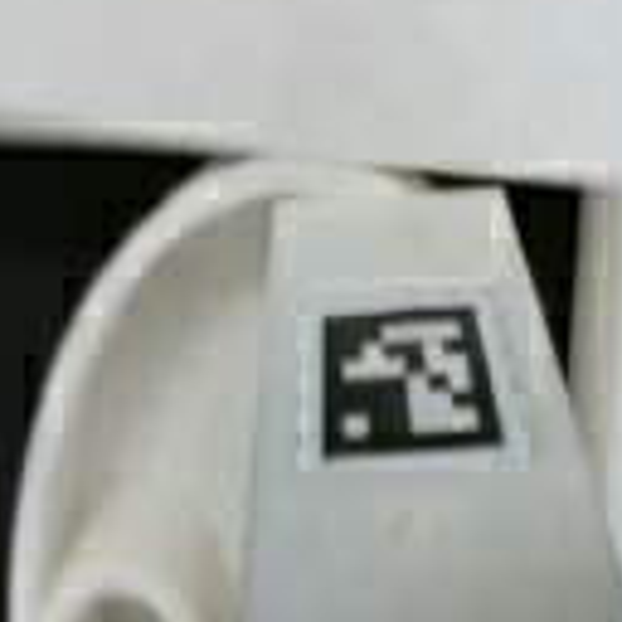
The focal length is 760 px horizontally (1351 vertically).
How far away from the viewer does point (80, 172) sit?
About 0.154 metres.

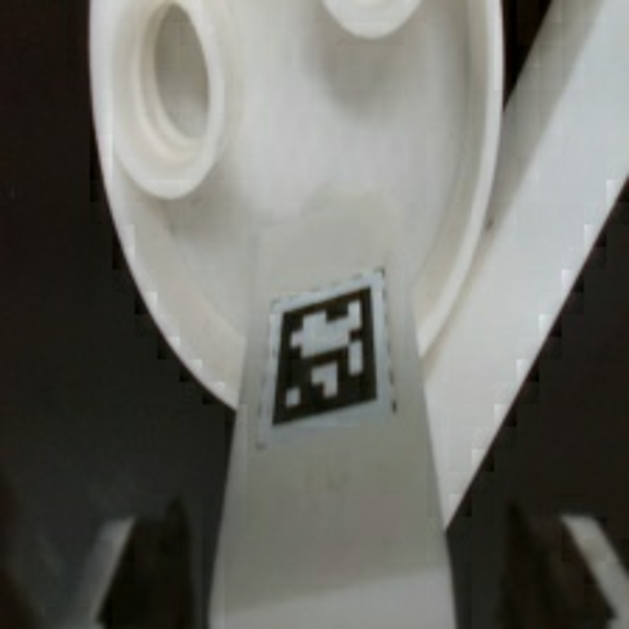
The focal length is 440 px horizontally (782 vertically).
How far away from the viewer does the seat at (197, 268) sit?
About 0.140 metres.

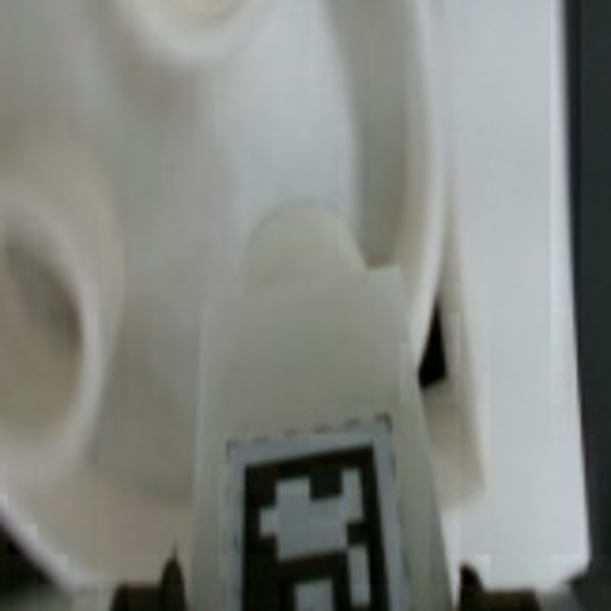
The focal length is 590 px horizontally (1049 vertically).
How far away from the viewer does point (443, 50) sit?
About 0.105 metres.

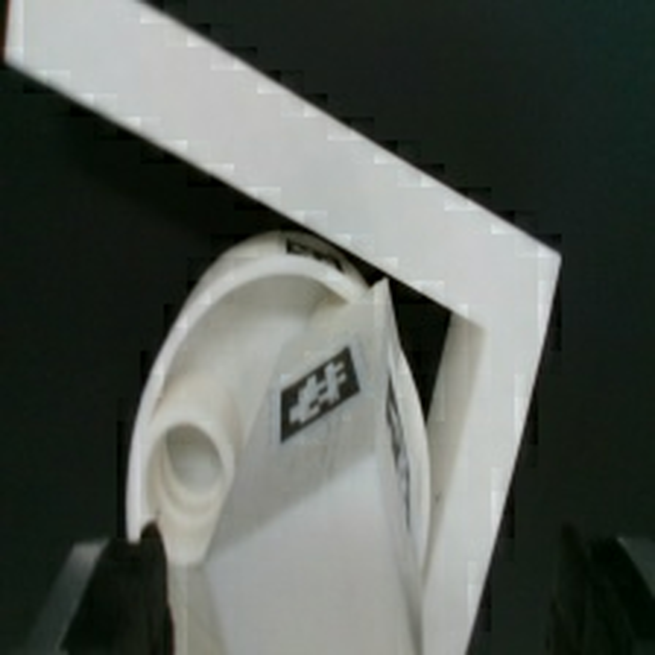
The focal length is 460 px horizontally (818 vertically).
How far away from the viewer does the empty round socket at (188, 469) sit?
About 0.169 metres.

